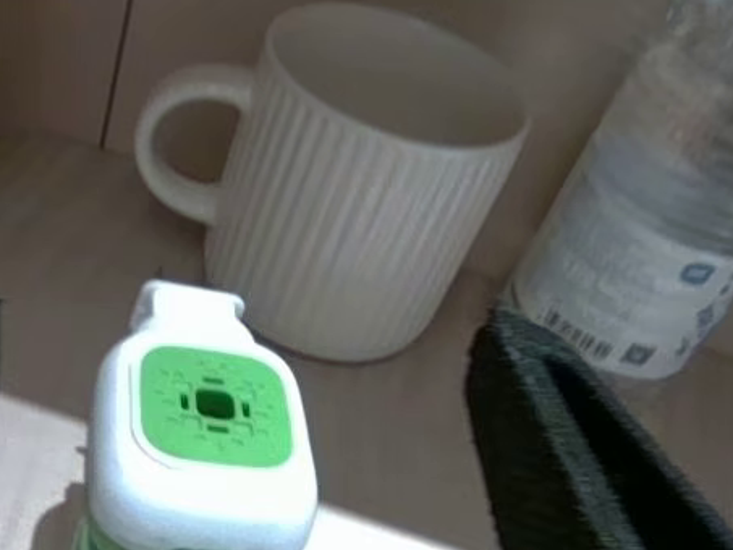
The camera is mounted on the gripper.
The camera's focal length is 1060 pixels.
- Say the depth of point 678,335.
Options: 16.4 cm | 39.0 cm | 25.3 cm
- 39.0 cm
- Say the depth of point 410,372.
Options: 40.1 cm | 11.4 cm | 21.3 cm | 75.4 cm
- 40.1 cm
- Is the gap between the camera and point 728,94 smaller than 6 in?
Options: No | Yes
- No
